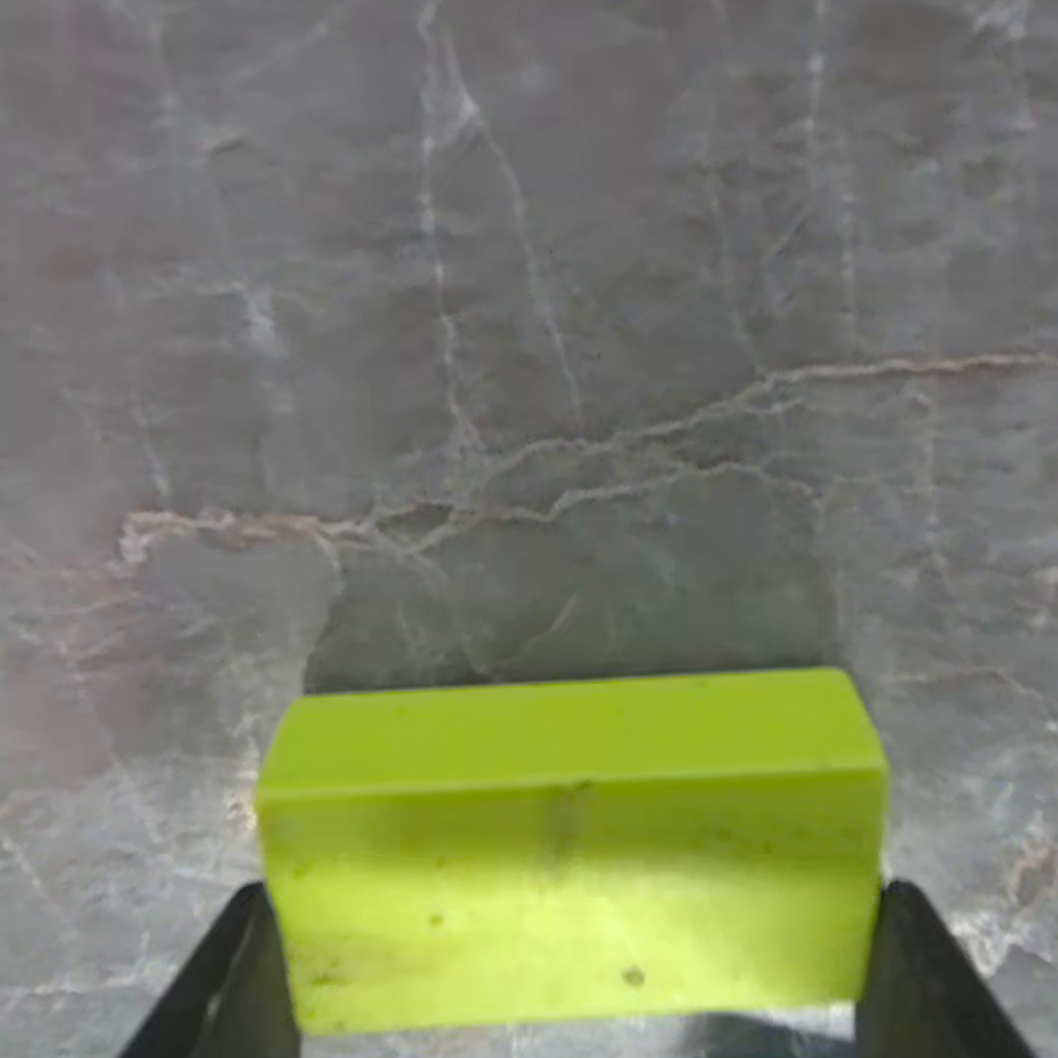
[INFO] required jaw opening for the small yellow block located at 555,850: 3.3 cm
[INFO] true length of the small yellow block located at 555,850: 6.0 cm
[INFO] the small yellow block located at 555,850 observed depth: 8.7 cm
